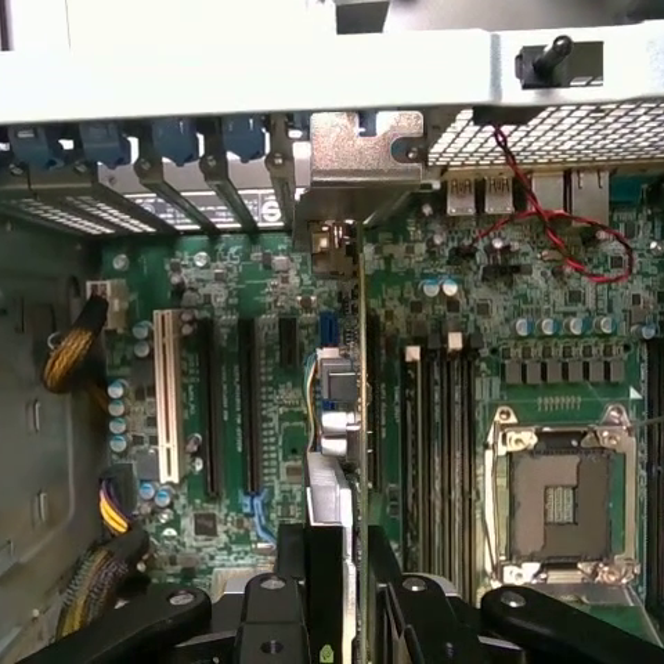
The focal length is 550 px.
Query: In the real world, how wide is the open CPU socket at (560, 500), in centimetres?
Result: approx. 7.6 centimetres
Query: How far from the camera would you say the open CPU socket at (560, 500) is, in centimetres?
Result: approx. 27.5 centimetres
